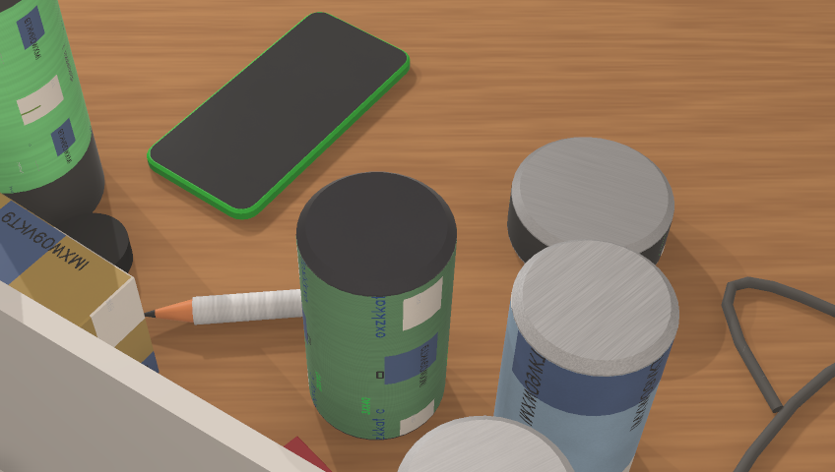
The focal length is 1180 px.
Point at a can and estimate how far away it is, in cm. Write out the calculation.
Location: (589, 198)
Edge pixels: (510, 199), (674, 201)
Apparent size = sqrt((674 - 510)^2 + (201 - 199)^2) = 164 px
Real size: about 8.4 cm
Distance = focal length * real size / apparent size = 1180 * 8.4 / 164 = 60.4 cm
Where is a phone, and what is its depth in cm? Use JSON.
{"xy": [278, 114], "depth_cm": 68.1}
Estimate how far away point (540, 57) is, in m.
0.730
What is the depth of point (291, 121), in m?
0.678
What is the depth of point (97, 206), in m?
0.645
